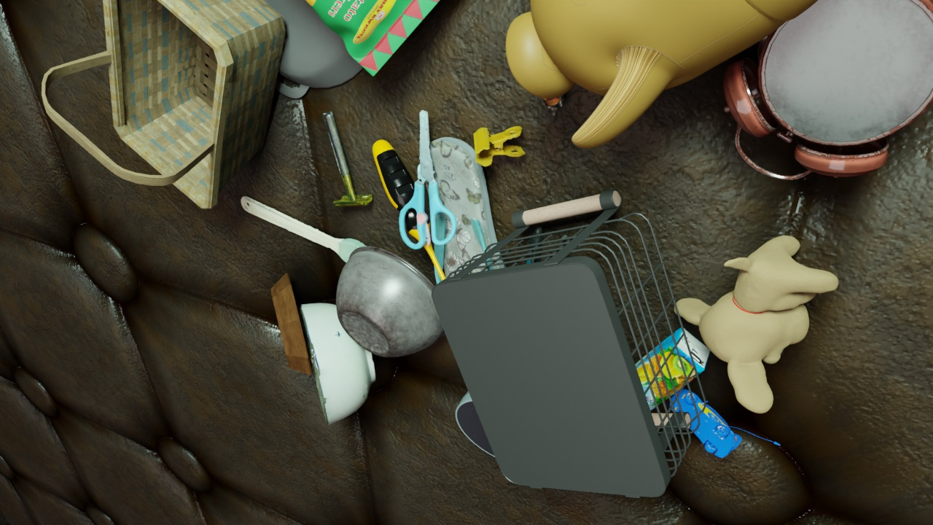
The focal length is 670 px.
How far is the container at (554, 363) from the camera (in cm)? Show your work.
Opposite edges: (527, 209), (634, 497)
Actual size across the view: about 27.3 cm
Size in pixels = sqrt((634 - 527)^2 + (497 - 209)^2) = 307 px
Distance from the camera = focal length * actual size / size in pixels = 670 * 27.3 / 307 = 59.6 cm
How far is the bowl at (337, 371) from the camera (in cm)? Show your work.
Opposite edges: (322, 303), (345, 418)
Actual size across the view: about 14.8 cm
Size in pixels = sqrt((345 - 322)^2 + (418 - 303)^2) = 117 px
Distance from the camera = focal length * actual size / size in pixels = 670 * 14.8 / 117 = 84.8 cm
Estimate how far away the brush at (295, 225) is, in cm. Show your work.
Opposite edges: (241, 197), (364, 246)
Actual size across the view: about 16.4 cm
Size in pixels = sqrt((364 - 241)^2 + (246 - 197)^2) = 132 px
Distance from the camera = focal length * actual size / size in pixels = 670 * 16.4 / 132 = 83.2 cm
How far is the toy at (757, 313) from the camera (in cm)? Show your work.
Opposite edges: (717, 358), (827, 271)
Actual size across the view: about 11.5 cm
Size in pixels = sqrt((827 - 717)^2 + (358 - 271)^2) = 140 px
Distance from the camera = focal length * actual size / size in pixels = 670 * 11.5 / 140 = 55.0 cm
